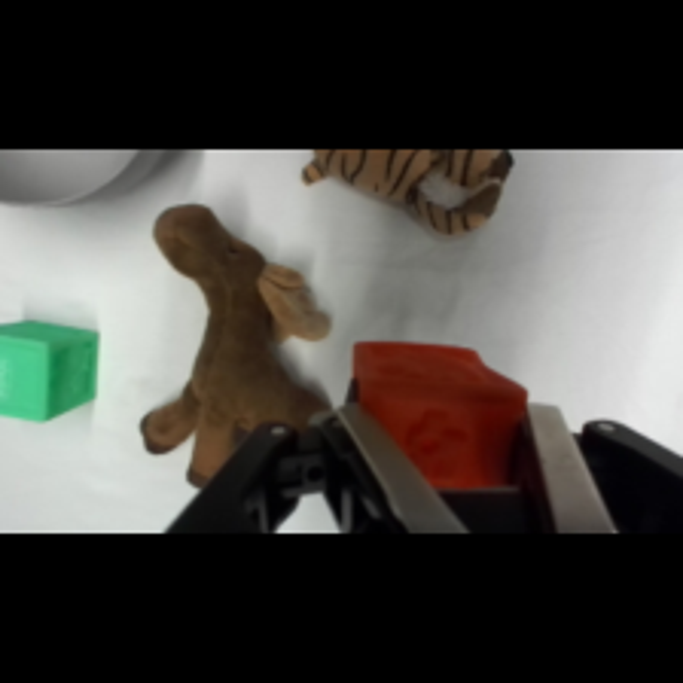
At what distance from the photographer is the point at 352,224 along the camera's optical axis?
26.5cm

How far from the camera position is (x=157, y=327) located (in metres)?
0.280

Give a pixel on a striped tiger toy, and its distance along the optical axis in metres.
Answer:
(419, 184), 0.216 metres

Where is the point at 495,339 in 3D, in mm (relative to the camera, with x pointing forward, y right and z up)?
(277, 115, 5)

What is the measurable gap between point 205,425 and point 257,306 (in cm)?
8.0

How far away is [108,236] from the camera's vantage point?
0.883 feet

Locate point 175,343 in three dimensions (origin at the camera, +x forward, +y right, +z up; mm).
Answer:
(281, -128, 2)

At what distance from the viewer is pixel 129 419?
29.2cm

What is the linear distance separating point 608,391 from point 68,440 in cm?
42.5

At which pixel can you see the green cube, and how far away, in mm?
(47, 370), 236 mm

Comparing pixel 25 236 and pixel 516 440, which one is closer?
pixel 516 440

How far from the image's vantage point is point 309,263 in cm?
27.0

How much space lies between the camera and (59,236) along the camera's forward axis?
0.884ft

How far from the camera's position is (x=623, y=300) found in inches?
10.68

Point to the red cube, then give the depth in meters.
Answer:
[434, 413], 0.113 meters

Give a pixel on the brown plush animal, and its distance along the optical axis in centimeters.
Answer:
(230, 358), 22.3 centimeters

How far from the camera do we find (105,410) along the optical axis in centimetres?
29.0

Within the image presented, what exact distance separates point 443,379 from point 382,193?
0.159 metres

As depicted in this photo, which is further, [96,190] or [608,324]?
[608,324]

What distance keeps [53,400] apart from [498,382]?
27.4cm

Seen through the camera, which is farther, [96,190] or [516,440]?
[96,190]
